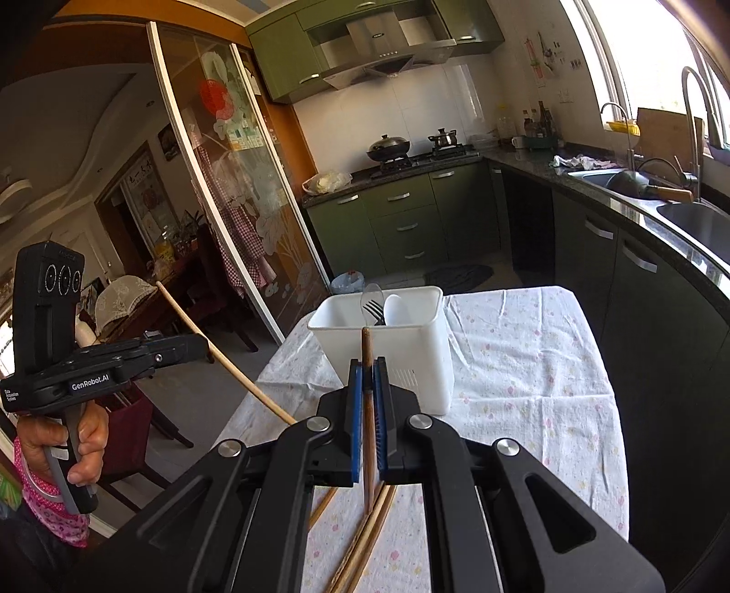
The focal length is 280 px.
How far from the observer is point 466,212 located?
1.738 m

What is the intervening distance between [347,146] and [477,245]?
1313mm

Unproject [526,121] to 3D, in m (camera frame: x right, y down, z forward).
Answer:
(1.087, -1.196, 1.341)

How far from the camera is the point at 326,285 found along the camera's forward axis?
81.63 inches

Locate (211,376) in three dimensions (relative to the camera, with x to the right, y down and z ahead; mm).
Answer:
(-1138, 569, 1862)

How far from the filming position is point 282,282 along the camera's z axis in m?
1.509

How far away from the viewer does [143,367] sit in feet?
0.437

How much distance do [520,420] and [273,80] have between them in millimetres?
2294

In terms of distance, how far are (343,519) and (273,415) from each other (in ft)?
0.731

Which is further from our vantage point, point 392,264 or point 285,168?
point 392,264

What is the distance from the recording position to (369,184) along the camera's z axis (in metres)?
1.725

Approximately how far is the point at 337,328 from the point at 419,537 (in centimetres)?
23.9

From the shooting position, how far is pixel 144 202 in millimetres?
2631

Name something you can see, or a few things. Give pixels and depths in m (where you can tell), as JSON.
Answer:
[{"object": "white spoon", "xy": [397, 310], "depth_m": 0.301}, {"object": "darker chopstick", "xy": [366, 347]}, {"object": "sliding glass door", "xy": [237, 205]}, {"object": "white dotted cloth", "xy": [525, 365], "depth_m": 0.339}, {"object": "holder", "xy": [411, 347], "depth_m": 0.264}, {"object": "fork", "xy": [374, 310], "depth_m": 0.316}]

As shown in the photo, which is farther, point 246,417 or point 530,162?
point 530,162

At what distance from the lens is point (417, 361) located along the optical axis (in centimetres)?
27.5

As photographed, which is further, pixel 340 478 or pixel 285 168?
pixel 285 168

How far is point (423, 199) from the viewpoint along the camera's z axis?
1.734 meters
